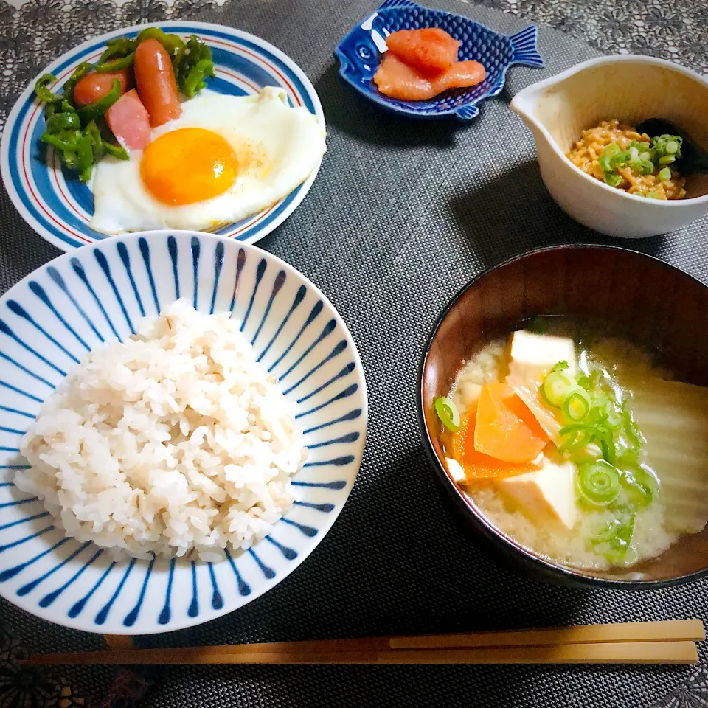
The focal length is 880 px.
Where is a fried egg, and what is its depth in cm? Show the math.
Location: (209, 164)
Opposite edges: (94, 209), (318, 125)
Size in the image = √((318 − 94)² + (209 − 125)²) = 239 px
Real size ≈ 10.2 cm
Distance = focal length × real size ÷ size in the image = 880 × 10.2 ÷ 239 = 37.6 cm
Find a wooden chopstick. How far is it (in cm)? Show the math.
Location: (442, 650)
Opposite edges: (29, 661), (700, 635)
Size in the image = √((700 − 29)² + (661 − 635)²) = 672 px
Real size ≈ 21.3 cm
Distance = focal length × real size ÷ size in the image = 880 × 21.3 ÷ 672 = 27.9 cm
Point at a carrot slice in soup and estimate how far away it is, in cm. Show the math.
Location: (479, 459)
Opposite edges: (453, 434), (509, 476)
Size in the image = √((509 − 453)² + (476 − 434)²) = 70 px
Real size ≈ 2.2 cm
Distance = focal length × real size ÷ size in the image = 880 × 2.2 ÷ 70 = 27.7 cm
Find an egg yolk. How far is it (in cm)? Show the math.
Location: (188, 166)
Opposite edges: (140, 172), (237, 160)
Size in the image = √((237 − 140)² + (172 − 160)²) = 98 px
Real size ≈ 4.2 cm
Distance = focal length × real size ÷ size in the image = 880 × 4.2 ÷ 98 = 37.7 cm
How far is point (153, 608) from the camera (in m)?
0.260
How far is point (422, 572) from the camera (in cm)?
29.5
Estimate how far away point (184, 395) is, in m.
0.291
